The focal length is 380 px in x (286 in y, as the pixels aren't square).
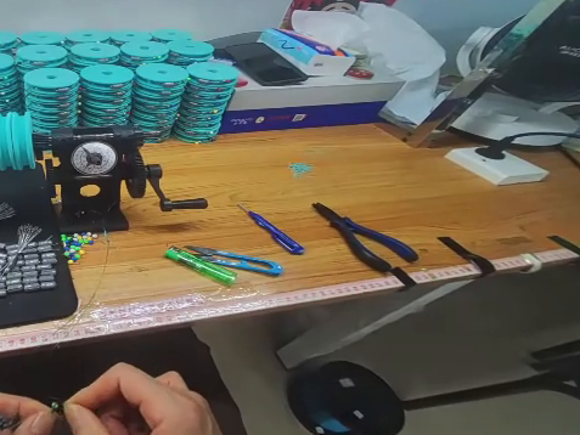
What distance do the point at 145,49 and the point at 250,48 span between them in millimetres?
696

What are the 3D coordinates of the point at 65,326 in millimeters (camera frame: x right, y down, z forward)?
(-197, 146, 358)

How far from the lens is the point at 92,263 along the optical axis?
0.413m

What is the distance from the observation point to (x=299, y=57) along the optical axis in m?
0.698

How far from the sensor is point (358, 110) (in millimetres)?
843

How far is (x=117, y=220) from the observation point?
45.4cm

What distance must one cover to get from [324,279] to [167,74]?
402 millimetres

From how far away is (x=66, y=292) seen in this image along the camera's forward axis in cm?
37.8

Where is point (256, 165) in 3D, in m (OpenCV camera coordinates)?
(-0.041, -0.105, 0.671)

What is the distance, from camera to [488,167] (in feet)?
2.785

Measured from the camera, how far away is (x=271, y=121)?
75.1 cm

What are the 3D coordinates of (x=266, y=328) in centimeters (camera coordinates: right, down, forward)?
(-7.5, 38.5, 124.4)

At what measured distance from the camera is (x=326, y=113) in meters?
0.808

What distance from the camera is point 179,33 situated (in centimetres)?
65.0
